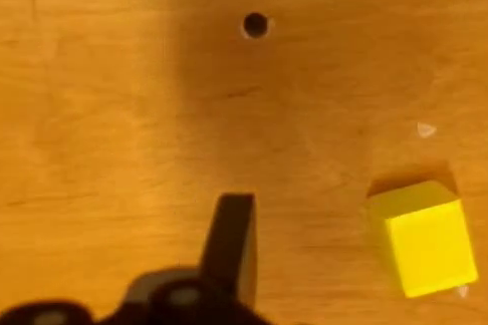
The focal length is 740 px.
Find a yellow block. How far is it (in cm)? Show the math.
Location: (416, 214)
Opposite edges: (409, 187), (435, 291)
Size in the image = √((435 − 409)² + (291 − 187)²) = 107 px
Actual size ≈ 4.1 cm
Depth = focal length × actual size ÷ size in the image = 740 × 4.1 ÷ 107 = 28.4 cm
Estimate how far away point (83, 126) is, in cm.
28.8
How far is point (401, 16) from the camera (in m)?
0.278
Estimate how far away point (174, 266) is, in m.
0.307
